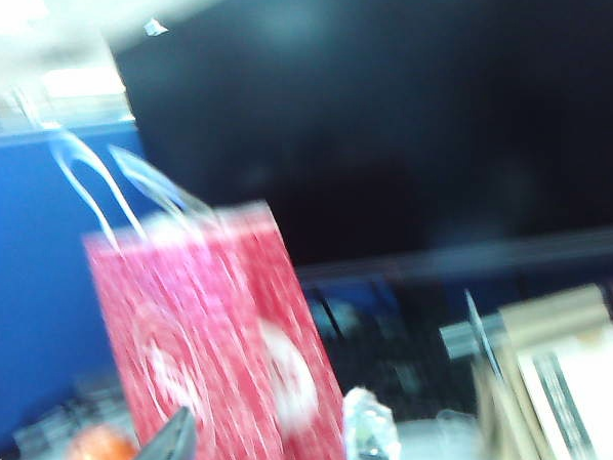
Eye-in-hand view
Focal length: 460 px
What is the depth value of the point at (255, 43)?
About 53.2 centimeters.
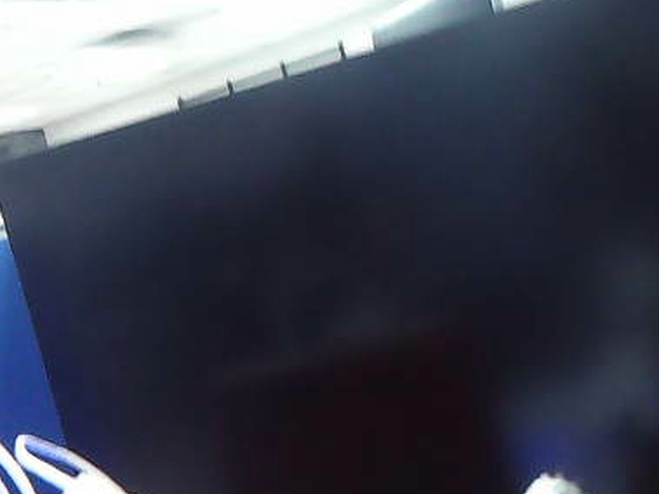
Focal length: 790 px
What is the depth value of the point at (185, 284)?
About 60.3 centimeters.
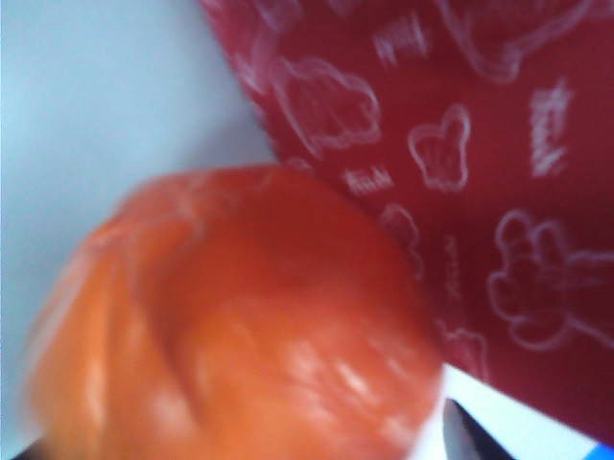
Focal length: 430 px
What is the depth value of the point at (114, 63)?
About 12.0 centimeters.
